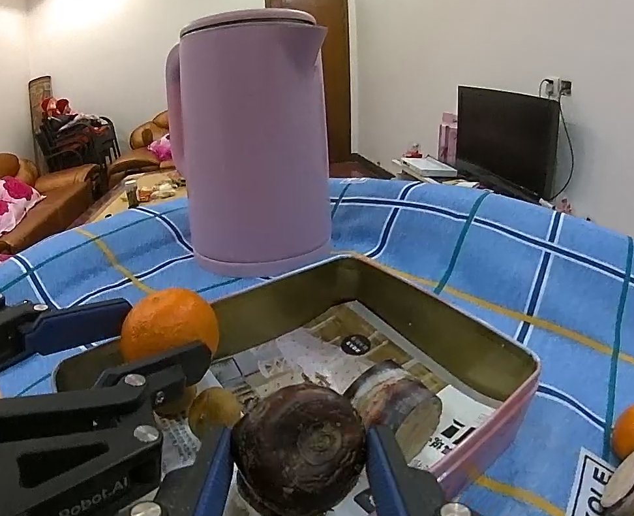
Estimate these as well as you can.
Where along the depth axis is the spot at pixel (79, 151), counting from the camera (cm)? About 327.8 centimeters.
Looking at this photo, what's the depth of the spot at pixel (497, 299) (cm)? About 29.7 centimeters.
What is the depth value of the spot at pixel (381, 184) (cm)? About 43.2 centimeters.
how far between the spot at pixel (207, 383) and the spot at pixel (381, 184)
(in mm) About 297 millimeters.
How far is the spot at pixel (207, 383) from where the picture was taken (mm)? About 213 millimeters.
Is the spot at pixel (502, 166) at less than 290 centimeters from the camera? Yes.
